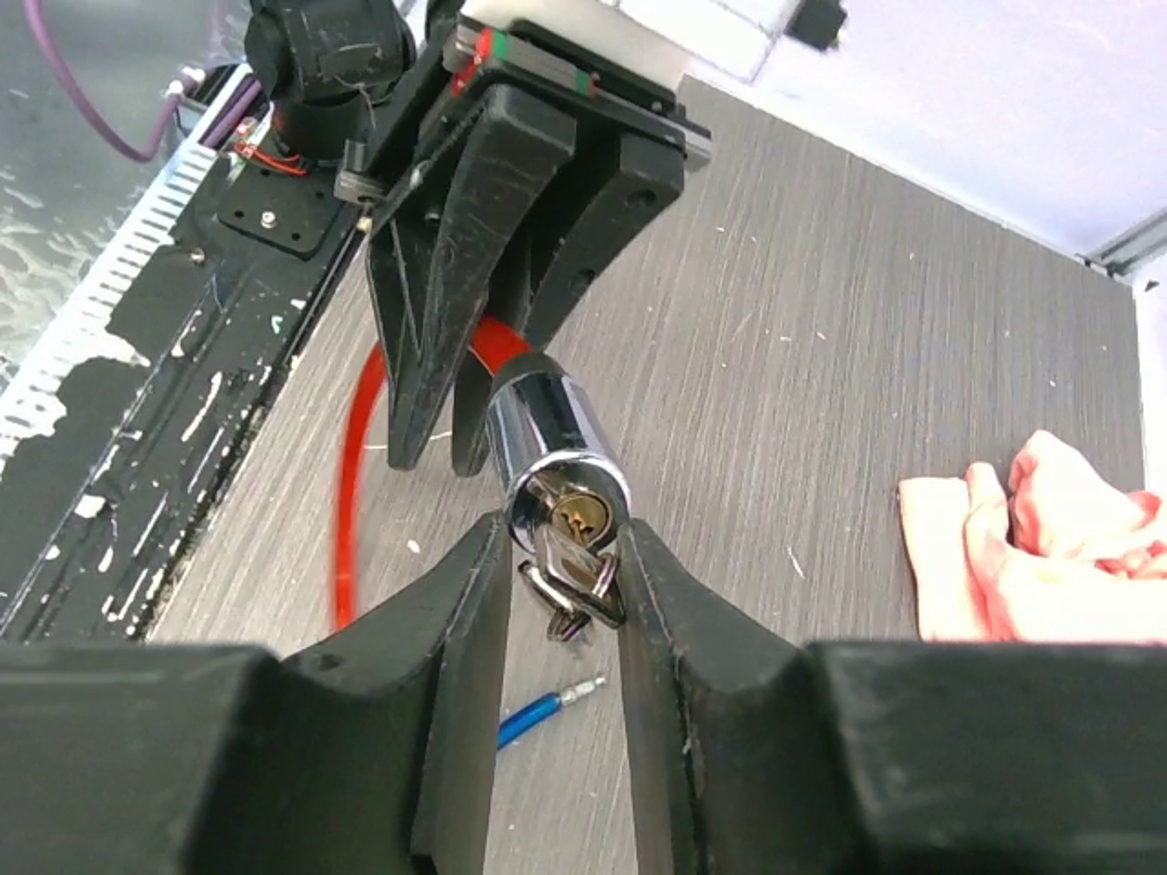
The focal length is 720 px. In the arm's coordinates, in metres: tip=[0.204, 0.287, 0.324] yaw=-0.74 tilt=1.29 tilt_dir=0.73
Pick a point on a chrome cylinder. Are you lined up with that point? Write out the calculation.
Chrome cylinder: pixel (553, 454)
Spot straight below the gripper: (563, 531)
Offset right in the picture ≈ -0.007 m
Offset up in the picture ≈ 0.010 m
Picture right, in the arm's axes = (cos(yaw), sin(yaw)) = (cos(-0.74), sin(-0.74)) = (0.738, -0.674)
Picture up, in the arm's axes = (-sin(yaw), cos(yaw)) = (0.674, 0.738)
Move = offset right · picture right + offset up · picture up = -0.007 · (0.738, -0.674) + 0.010 · (0.674, 0.738) = (0.002, 0.012) m
New position = tip + move = (0.204, 0.287) + (0.002, 0.012) = (0.206, 0.299) m
Distance to move = √(0.002² + 0.012²) = 0.012 m
Lined up (within 0.02 m)? 0.012 < 0.02, so yes
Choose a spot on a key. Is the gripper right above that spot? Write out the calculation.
Key: pixel (580, 584)
Spot straight below the gripper: (563, 531)
Offset right in the picture ≈ -0.001 m
Offset up in the picture ≈ -0.015 m
Picture right, in the arm's axes = (cos(yaw), sin(yaw)) = (cos(-0.74), sin(-0.74)) = (0.738, -0.674)
Picture up, in the arm's axes = (-sin(yaw), cos(yaw)) = (0.674, 0.738)
Move = offset right · picture right + offset up · picture up = -0.001 · (0.738, -0.674) + (-0.015) · (0.674, 0.738) = (-0.011, -0.010) m
New position = tip + move = (0.204, 0.287) + (-0.011, -0.010) = (0.193, 0.277) m
Distance to move = √((-0.011)² + (-0.010)²) = 0.015 m
Lined up (within 0.02 m)? 0.015 < 0.02, so yes
